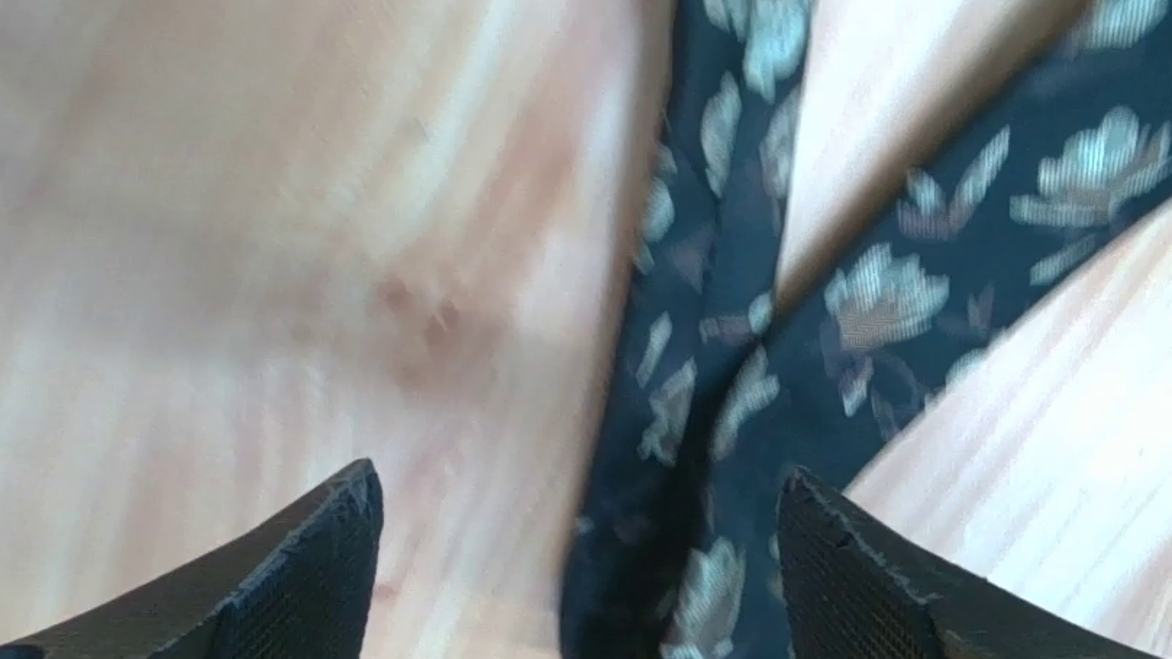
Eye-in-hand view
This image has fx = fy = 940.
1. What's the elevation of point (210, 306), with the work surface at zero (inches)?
about 0.0 inches
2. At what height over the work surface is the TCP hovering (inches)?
about 2.4 inches
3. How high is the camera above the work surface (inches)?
about 7.1 inches
